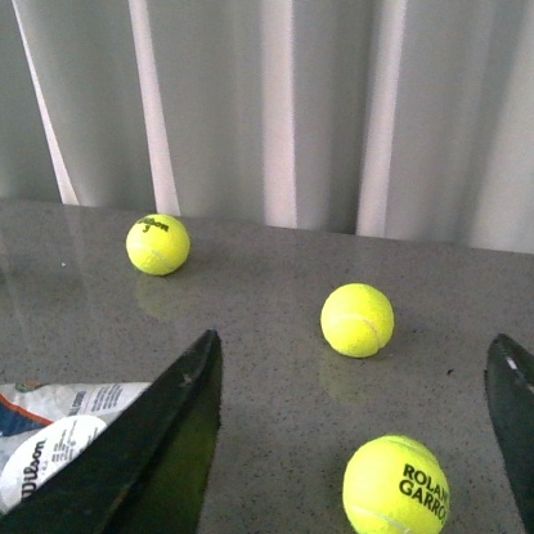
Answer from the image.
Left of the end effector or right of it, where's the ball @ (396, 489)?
Right.

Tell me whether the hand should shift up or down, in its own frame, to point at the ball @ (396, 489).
Move the gripper down.

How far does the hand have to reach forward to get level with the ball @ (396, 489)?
I'd say 108 mm.

